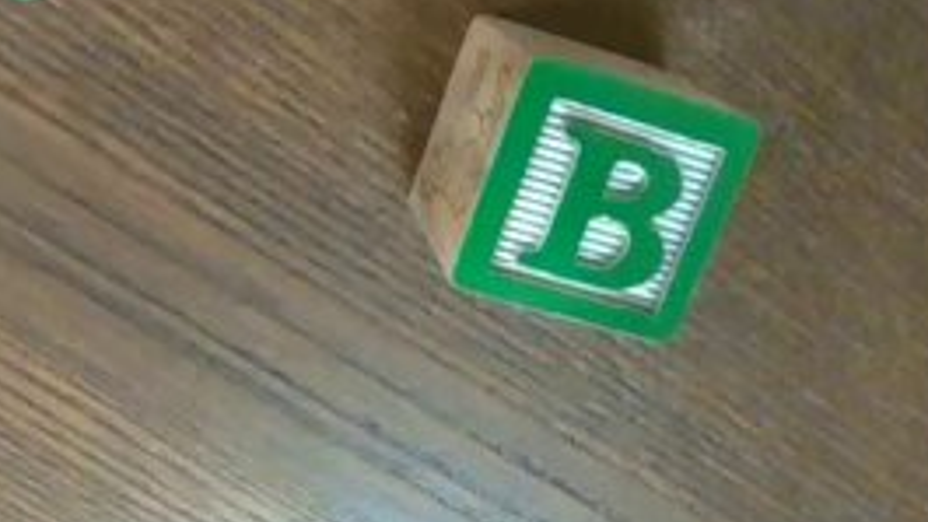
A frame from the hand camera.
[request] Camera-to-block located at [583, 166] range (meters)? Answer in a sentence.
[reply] The camera is 0.133 m from the block located at [583, 166].
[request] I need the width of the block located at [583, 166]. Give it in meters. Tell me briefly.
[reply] About 0.038 m across.
